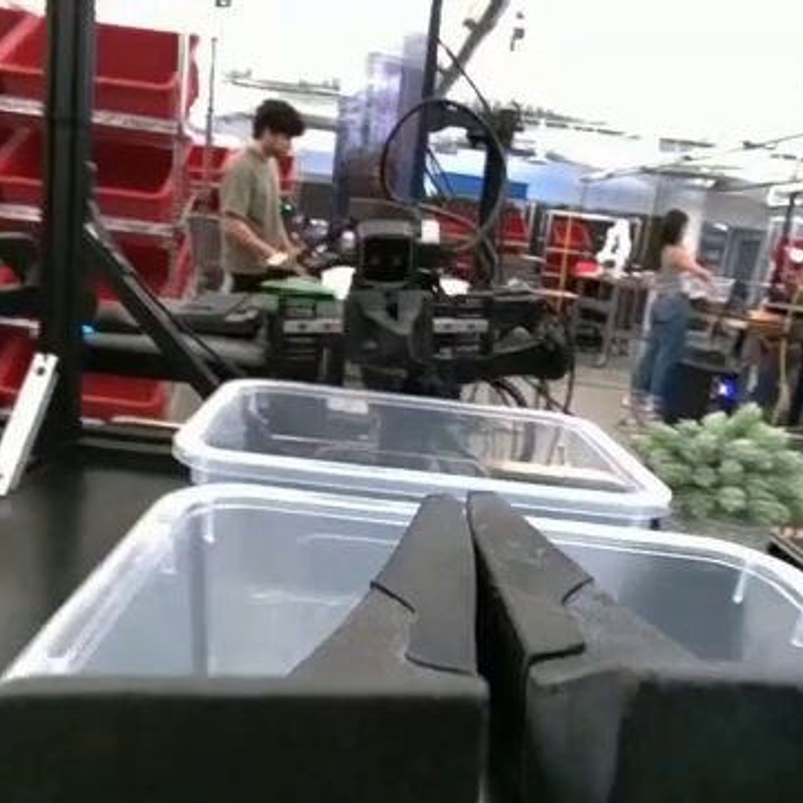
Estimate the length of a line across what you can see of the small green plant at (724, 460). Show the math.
True span ≈ 9.9 cm
Opposite edges: (715, 414), (738, 523)
Span in pixels = √((738 - 715)² + (523 - 414)²) = 111 px
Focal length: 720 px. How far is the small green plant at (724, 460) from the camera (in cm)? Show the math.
Distance = focal length · true span / span in pixels = 720 · 9.9 / 111 = 64.2 cm
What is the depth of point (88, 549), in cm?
56.7
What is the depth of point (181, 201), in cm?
280.7
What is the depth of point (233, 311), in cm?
136.6
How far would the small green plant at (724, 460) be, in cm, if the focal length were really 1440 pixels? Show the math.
Distance = focal length · true span / span in pixels = 1440 · 9.9 / 111 = 128.4 cm
